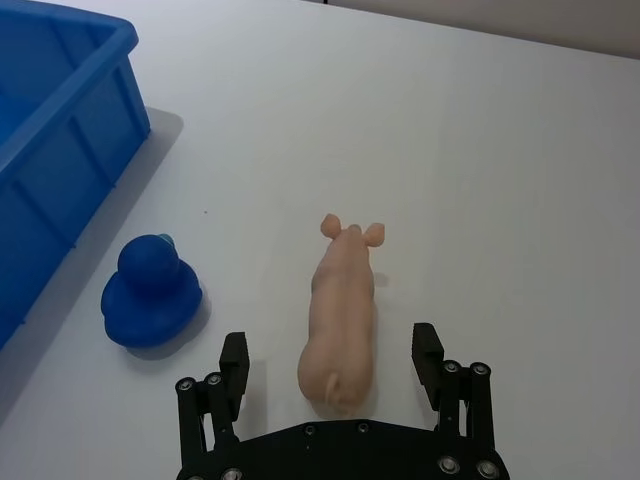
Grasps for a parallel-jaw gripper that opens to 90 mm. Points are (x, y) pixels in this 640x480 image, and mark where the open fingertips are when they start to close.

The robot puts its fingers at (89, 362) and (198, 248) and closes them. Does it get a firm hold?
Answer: Yes

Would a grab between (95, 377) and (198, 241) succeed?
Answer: Yes

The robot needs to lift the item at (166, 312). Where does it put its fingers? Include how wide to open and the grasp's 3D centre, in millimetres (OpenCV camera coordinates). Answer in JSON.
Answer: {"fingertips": [[71, 355], [219, 254]], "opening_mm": 82, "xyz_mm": [-82, 30, 195]}

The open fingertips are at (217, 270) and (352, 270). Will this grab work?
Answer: No

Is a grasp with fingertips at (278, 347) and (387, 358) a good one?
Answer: Yes

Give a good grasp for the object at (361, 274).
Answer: [[287, 306], [387, 321]]

